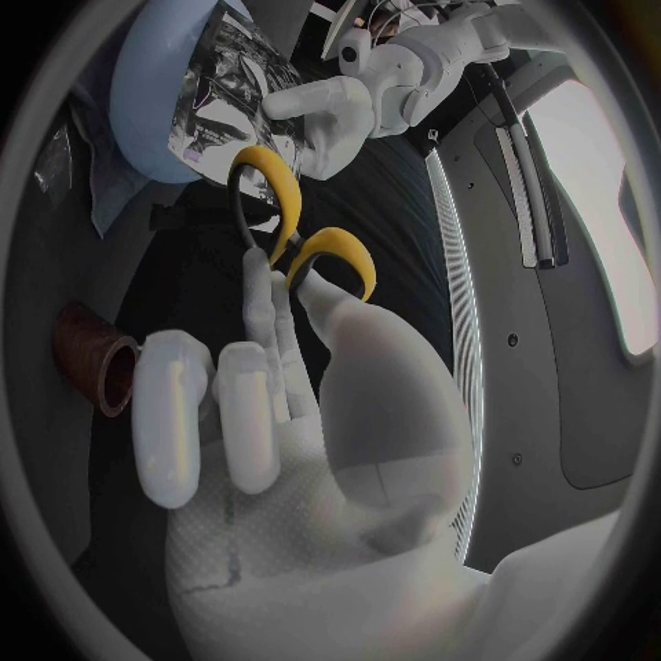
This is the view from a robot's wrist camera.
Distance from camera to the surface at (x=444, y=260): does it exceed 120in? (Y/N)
N
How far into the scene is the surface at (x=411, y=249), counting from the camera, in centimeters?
Close to 125cm.
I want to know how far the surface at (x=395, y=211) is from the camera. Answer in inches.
It's roughly 50in from the lens.
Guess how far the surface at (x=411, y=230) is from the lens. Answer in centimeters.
Maybe 131cm.
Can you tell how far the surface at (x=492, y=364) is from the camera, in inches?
41in.
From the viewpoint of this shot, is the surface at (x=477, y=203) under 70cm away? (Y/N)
N
